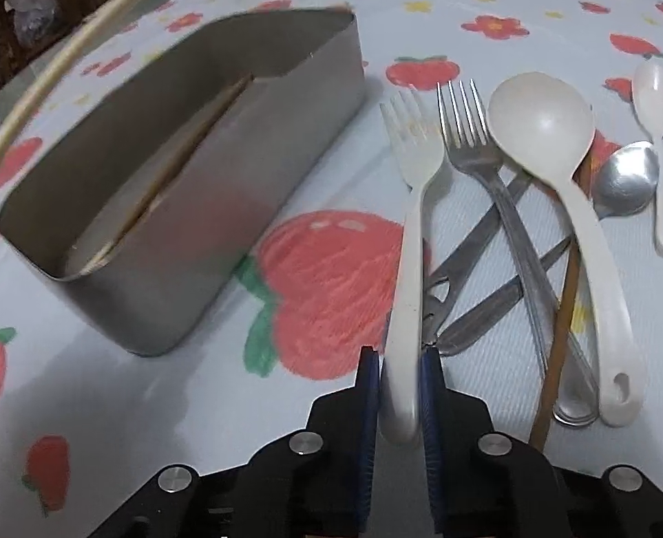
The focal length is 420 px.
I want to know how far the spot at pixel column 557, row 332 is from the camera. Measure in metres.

0.130 m.

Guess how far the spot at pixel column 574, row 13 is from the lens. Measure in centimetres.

30.2 cm.

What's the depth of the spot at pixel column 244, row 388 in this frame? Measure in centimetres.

14.8 cm.

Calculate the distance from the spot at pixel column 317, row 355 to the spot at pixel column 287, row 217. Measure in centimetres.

7.2 cm.

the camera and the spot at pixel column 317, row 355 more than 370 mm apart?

No.

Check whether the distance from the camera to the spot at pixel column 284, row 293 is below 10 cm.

No.

